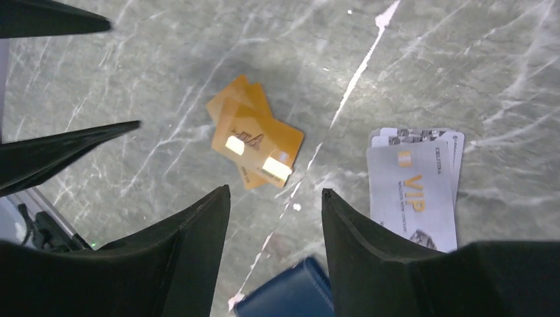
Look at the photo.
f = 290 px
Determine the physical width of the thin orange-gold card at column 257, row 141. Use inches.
approx. 2.1 inches

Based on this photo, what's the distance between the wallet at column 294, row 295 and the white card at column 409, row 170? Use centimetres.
approx. 14.5 centimetres

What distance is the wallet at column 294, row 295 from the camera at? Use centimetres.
approx. 25.0 centimetres

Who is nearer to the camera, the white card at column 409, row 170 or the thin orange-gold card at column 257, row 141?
the white card

